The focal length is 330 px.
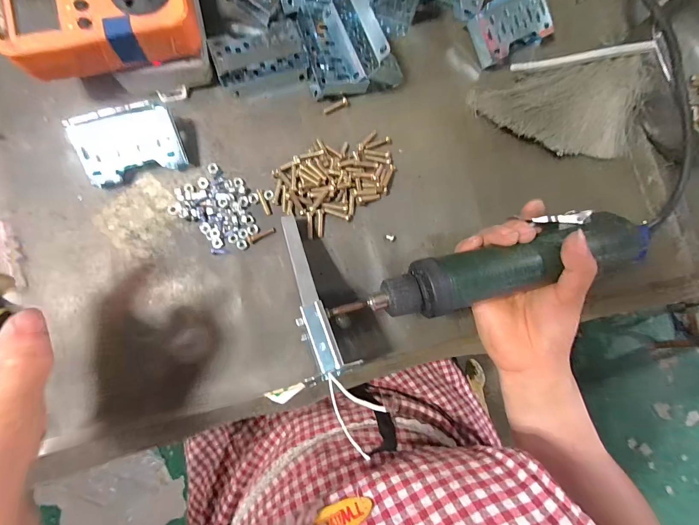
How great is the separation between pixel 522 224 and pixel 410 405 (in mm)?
229

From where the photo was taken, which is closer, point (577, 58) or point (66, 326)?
point (66, 326)

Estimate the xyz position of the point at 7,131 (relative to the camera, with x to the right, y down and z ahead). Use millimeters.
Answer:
(-284, -109, 277)

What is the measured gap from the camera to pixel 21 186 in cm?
27.4

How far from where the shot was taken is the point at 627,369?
3.625ft

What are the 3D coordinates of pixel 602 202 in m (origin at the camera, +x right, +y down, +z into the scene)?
(0.249, -0.059, 0.329)

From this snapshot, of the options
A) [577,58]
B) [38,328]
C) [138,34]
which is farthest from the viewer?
[577,58]

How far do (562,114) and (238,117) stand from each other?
0.291 meters

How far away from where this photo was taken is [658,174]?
33.1 cm

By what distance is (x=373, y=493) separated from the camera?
0.704 feet

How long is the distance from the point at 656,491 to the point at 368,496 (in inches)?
55.88

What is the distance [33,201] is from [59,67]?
0.363ft

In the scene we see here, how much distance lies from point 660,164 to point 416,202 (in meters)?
0.256

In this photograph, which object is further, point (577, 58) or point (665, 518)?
point (665, 518)

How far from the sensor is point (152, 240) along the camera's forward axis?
278 mm

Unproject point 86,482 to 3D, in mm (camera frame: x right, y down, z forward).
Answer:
(-693, 579, 877)

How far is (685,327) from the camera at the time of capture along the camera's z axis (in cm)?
104.3

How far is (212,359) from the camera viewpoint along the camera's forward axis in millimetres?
275

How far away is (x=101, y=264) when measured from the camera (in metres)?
0.271

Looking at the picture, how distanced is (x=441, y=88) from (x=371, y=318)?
22.7 cm

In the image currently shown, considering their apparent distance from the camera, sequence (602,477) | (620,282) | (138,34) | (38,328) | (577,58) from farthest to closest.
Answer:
(620,282)
(577,58)
(602,477)
(138,34)
(38,328)

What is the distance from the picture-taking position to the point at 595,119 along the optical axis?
0.308 m

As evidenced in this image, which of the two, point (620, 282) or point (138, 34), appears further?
point (620, 282)
